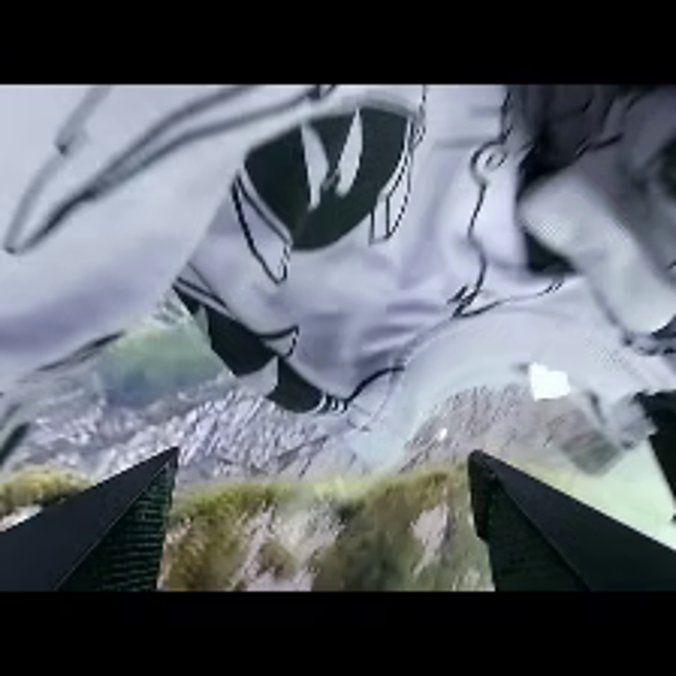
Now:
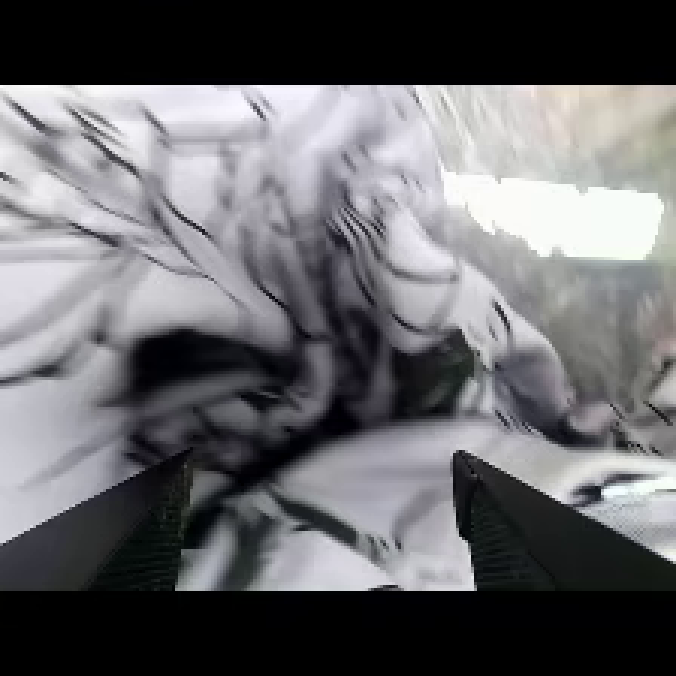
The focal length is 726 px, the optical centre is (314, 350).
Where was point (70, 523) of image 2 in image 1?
on the gripper
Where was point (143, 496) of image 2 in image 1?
on the gripper
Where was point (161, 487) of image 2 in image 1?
on the gripper
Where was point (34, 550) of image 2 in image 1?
on the gripper
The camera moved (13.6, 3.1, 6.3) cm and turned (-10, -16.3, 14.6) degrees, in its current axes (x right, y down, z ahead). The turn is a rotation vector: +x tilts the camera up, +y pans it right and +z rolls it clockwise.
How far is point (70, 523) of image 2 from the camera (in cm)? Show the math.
In image 1: it moves with the camera, so can't triangulate
Depth ≈ 11.7 cm
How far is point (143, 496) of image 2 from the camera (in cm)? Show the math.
In image 1: it moves with the camera, so can't triangulate
Depth ≈ 13.2 cm
